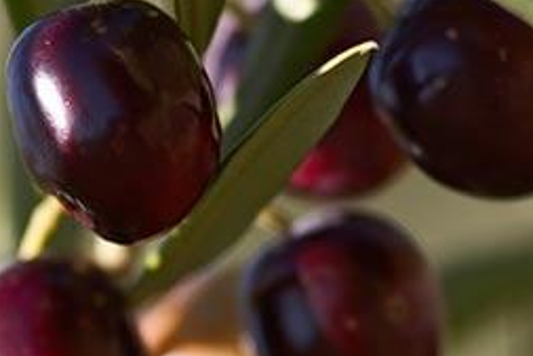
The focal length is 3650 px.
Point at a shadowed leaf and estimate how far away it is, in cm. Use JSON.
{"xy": [253, 173], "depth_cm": 26.6}
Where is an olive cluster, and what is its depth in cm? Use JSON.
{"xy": [258, 321], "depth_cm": 30.0}
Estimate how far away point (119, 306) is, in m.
0.288
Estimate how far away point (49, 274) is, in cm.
28.6
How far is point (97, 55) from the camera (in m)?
0.253
